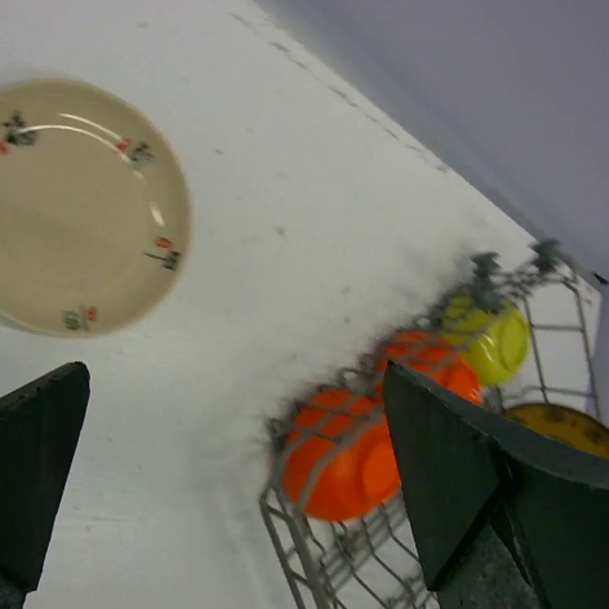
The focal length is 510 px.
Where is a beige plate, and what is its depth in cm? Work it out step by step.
Position in the image: (62, 200)
Endpoints: (9, 316), (118, 99)
Apparent size = √((118 - 9)² + (316 - 99)²) = 243 px
Actual size ≈ 14.7 cm
Depth = focal length · actual size / apparent size = 510 · 14.7 / 243 = 30.9 cm
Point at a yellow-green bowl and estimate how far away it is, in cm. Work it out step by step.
Position in the image: (498, 351)
Endpoints: (458, 296), (518, 367)
Apparent size = √((518 - 458)² + (367 - 296)²) = 93 px
Actual size ≈ 9.6 cm
Depth = focal length · actual size / apparent size = 510 · 9.6 / 93 = 52.6 cm
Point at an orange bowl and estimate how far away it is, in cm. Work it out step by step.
Position in the image: (358, 476)
Endpoints: (321, 391), (349, 517)
Apparent size = √((349 - 321)² + (517 - 391)²) = 129 px
Actual size ≈ 10.0 cm
Depth = focal length · actual size / apparent size = 510 · 10.0 / 129 = 39.5 cm
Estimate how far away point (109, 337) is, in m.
0.331
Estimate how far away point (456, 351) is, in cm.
45.2
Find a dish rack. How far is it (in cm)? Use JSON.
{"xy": [355, 568], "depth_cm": 46.6}
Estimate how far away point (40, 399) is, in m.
0.116
